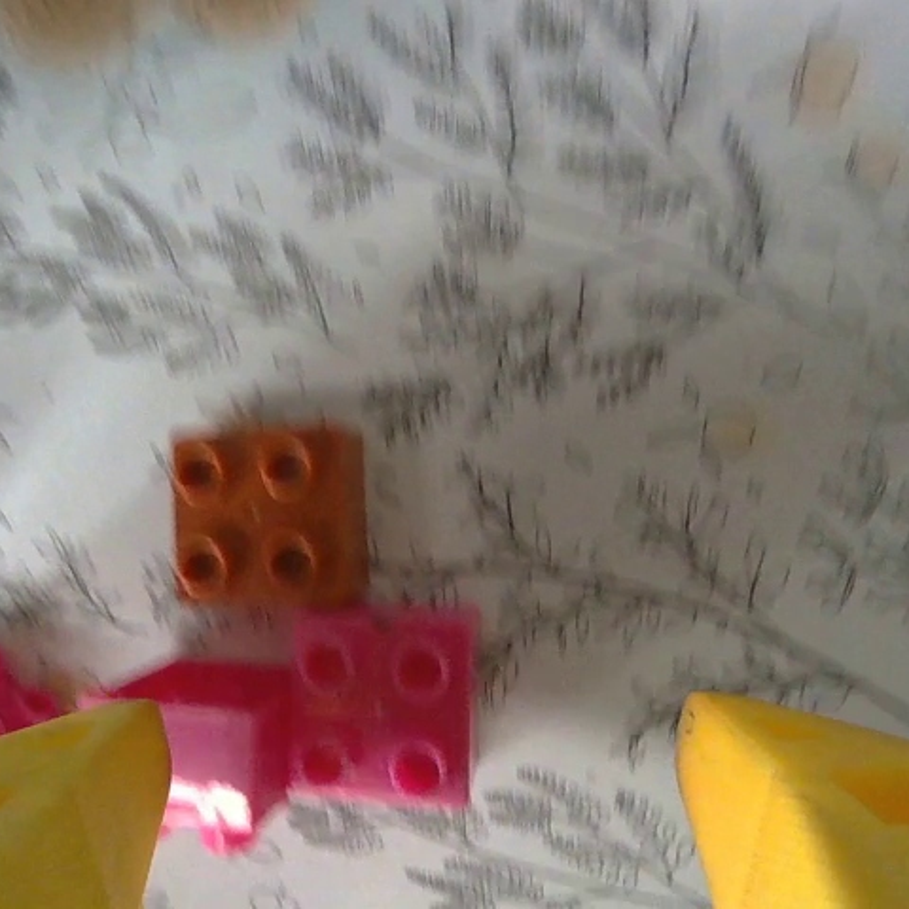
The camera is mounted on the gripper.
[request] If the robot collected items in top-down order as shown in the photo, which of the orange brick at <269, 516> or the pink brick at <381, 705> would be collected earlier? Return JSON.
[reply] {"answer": "the orange brick"}
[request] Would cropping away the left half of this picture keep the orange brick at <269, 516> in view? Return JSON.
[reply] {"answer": "no"}
